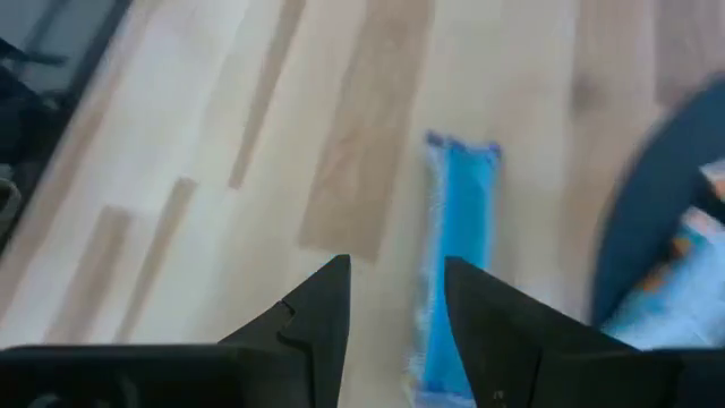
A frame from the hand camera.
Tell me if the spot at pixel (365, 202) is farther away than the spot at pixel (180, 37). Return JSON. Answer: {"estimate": false}
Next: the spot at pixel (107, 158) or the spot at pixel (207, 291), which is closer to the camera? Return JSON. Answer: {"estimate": "spot at pixel (207, 291)"}
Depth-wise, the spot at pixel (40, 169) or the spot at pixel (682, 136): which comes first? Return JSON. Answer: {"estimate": "spot at pixel (682, 136)"}
